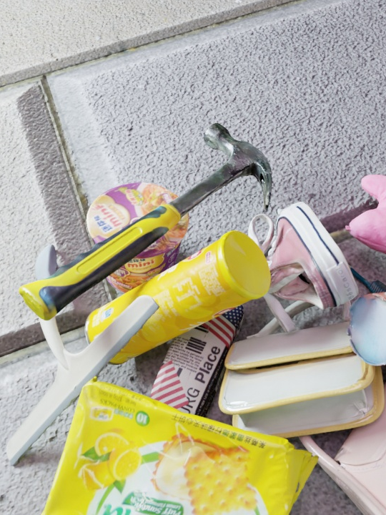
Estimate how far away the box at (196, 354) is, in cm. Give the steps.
Opposite edges: (239, 305), (195, 414)
Real span ≈ 13.2 cm
Span in pixels = √((239 - 195)² + (414 - 305)²) = 118 px
Focal length ≈ 660 px
Depth = focal length × real span / span in pixels = 660 × 13.2 / 118 = 73.8 cm
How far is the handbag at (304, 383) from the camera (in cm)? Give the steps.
Opposite edges: (223, 378), (383, 378)
Real span ≈ 17.2 cm
Span in pixels = 383 - 223 = 160 px
Depth = focal length × real span / span in pixels = 660 × 17.2 / 160 = 71.0 cm
